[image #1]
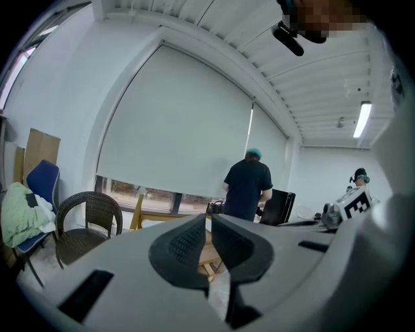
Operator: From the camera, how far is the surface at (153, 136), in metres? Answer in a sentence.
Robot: The depth of the surface at (153, 136) is 0.9 m.
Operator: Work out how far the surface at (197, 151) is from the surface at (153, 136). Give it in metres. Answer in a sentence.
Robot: The distance of the surface at (197, 151) from the surface at (153, 136) is about 0.5 m.
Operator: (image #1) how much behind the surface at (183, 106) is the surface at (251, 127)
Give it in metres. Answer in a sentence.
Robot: Along the optical axis, the surface at (251, 127) is offset behind the surface at (183, 106) by 0.6 m.
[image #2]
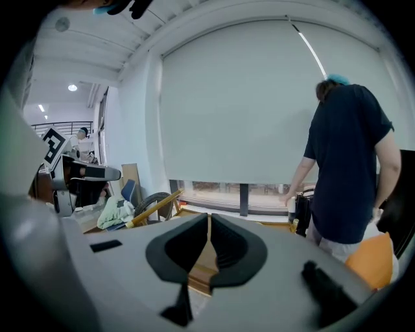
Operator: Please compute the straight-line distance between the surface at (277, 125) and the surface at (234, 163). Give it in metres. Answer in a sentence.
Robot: As the crow flies, the surface at (277, 125) to the surface at (234, 163) is 0.4 m.
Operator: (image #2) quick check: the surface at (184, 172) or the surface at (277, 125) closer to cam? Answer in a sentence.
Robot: For the surface at (184, 172) versus the surface at (277, 125), closer to the camera is the surface at (277, 125).
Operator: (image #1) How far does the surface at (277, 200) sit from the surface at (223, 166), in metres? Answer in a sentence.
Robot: distance from the surface at (223, 166) to the surface at (277, 200) is roughly 1.2 m
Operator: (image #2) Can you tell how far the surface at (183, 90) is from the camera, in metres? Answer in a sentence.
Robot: The estimated depth of the surface at (183, 90) from the camera is 0.9 m.
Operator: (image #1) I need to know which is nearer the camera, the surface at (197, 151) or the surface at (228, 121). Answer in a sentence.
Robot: Between the surface at (197, 151) and the surface at (228, 121), the one more in the foreground is the surface at (197, 151).
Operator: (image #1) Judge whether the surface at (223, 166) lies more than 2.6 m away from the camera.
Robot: no
